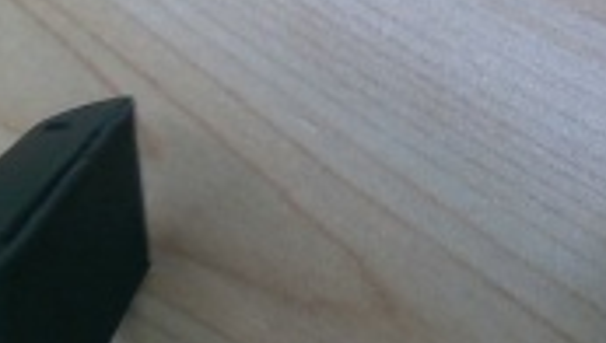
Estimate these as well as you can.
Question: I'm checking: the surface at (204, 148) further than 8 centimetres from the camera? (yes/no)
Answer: Yes

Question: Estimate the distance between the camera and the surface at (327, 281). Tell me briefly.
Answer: The camera is 10.4 centimetres from the surface at (327, 281).

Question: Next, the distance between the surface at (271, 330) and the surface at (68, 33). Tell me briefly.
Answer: Straight line: 5.5 centimetres.

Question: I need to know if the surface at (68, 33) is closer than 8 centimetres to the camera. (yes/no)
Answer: No

